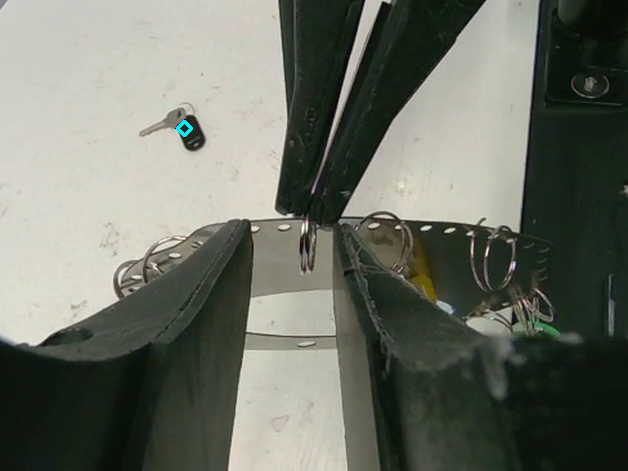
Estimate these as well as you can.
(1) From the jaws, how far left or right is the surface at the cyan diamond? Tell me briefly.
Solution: About 12 centimetres left, I think.
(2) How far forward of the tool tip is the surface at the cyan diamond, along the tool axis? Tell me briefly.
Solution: Roughly 30 centimetres.
